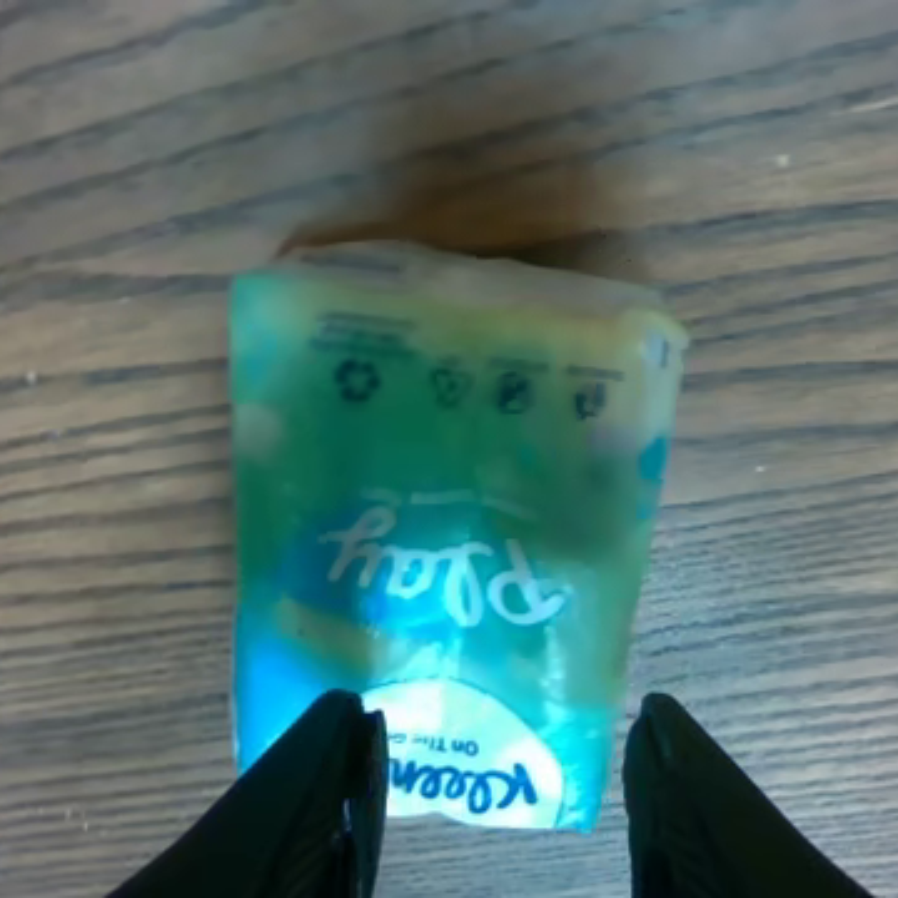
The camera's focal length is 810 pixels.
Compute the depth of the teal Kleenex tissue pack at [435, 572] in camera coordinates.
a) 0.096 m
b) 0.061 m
a
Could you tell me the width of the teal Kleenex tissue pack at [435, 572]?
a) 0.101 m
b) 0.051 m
b
